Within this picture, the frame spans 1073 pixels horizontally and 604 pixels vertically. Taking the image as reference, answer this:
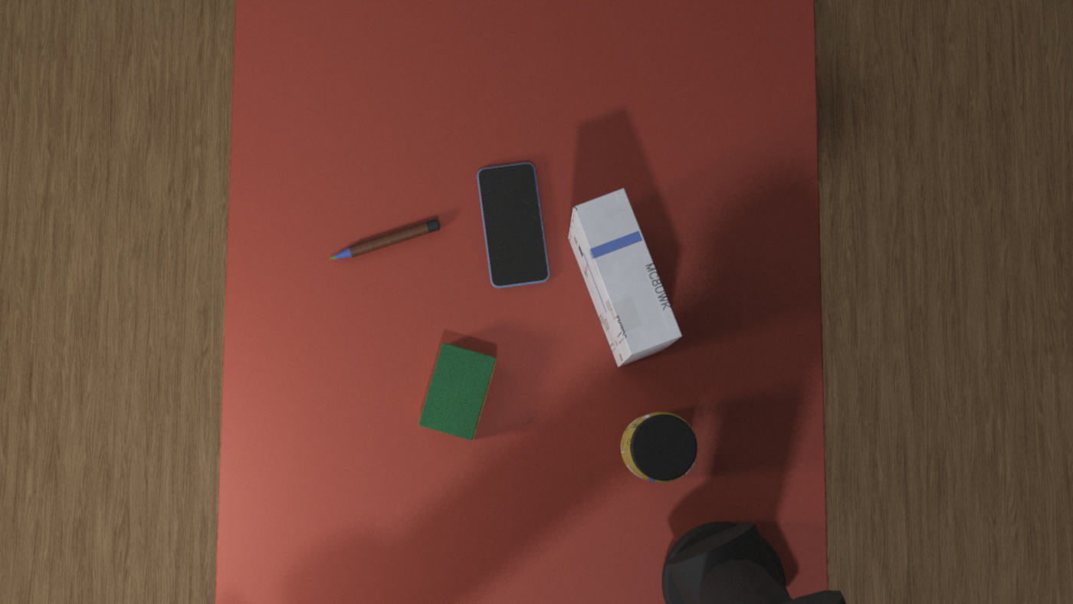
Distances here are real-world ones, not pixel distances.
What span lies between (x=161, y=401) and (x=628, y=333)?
1.219m

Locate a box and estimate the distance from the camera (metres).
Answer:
(621, 278), 1.274 metres

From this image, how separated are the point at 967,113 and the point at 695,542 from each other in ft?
4.031

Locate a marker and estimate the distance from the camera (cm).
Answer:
(388, 239), 146.3 cm

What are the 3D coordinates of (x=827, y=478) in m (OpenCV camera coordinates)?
(0.517, 0.314, 2.190)

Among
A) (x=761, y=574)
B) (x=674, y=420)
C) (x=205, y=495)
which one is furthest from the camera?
(x=205, y=495)

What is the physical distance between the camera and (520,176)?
1.477 m

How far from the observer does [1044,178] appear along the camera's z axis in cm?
225.3

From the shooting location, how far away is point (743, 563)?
1259 millimetres

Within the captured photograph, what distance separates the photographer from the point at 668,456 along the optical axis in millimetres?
1325

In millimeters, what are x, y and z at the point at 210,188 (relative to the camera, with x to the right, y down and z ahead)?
(-595, -206, 2250)

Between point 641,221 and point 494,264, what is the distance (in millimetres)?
184

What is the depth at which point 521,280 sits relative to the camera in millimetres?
1463

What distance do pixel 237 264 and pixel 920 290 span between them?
129.4 cm

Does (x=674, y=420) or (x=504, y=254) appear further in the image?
(x=504, y=254)

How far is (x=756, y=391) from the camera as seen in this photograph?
57.33 inches

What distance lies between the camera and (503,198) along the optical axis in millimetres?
1474

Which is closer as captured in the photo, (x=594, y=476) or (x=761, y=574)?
(x=761, y=574)

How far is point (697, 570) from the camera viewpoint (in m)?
1.297
